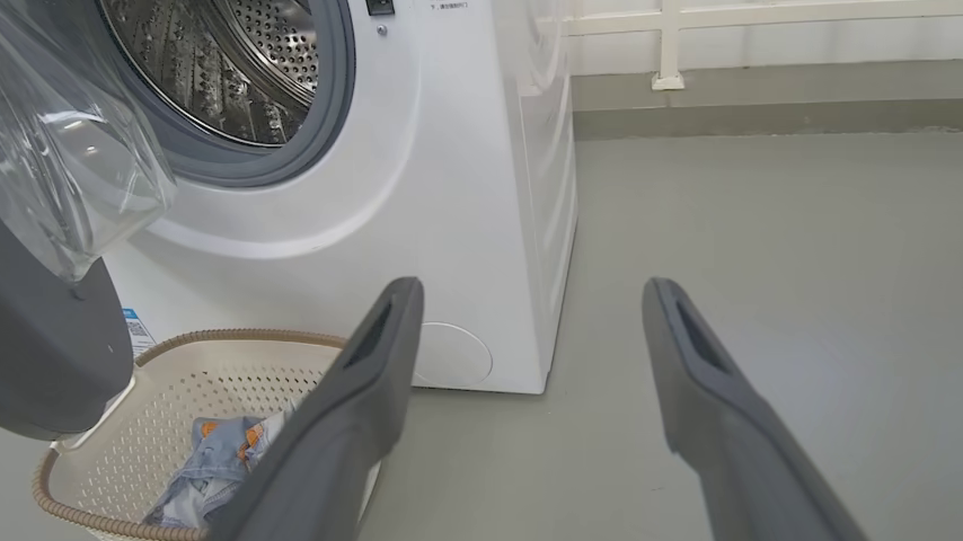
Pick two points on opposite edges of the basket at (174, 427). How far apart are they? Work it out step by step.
Actual size ≈ 22.6 cm
Edge pixels: (95, 535), (247, 329)
Size in pixels = √((247 - 95)² + (535 - 329)²) = 256 px
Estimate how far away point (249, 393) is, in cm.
62.0
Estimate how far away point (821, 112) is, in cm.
109.5
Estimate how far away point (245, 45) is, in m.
0.69
